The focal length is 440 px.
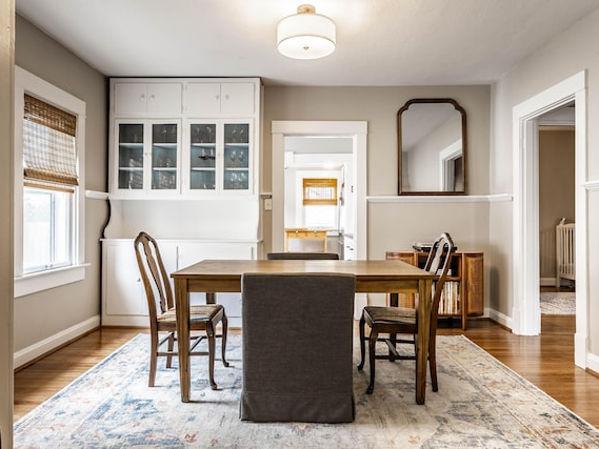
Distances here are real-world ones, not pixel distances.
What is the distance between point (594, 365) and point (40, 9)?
4.33 metres

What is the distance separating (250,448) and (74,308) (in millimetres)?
2503

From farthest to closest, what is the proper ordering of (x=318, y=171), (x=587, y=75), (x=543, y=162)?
1. (x=318, y=171)
2. (x=543, y=162)
3. (x=587, y=75)

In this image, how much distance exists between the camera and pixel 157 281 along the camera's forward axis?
2.73m

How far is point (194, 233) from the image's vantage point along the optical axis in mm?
4553

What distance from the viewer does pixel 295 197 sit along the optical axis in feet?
28.3

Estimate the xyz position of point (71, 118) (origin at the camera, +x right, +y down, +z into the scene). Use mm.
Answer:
(-1895, -882, 3681)

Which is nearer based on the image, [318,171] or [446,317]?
[446,317]

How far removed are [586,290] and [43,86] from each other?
410 centimetres

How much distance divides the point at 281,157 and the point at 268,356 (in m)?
2.85

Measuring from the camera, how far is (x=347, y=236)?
556cm

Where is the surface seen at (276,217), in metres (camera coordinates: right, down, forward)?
(-0.24, -0.08, 4.60)

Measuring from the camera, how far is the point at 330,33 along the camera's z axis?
9.07 feet

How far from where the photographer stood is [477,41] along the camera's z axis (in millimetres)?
3435

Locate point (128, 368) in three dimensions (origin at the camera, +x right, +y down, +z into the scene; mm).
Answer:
(-1138, 962, 2962)

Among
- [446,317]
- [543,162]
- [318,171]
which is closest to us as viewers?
[446,317]

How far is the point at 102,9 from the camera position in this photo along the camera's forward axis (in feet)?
9.53

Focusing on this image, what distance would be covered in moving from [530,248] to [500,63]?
5.44 feet

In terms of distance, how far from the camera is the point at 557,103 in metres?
3.40

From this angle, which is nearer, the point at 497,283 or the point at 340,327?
the point at 340,327

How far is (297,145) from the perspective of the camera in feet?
23.9

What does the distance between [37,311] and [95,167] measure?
1451mm

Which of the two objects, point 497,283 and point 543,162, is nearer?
point 497,283
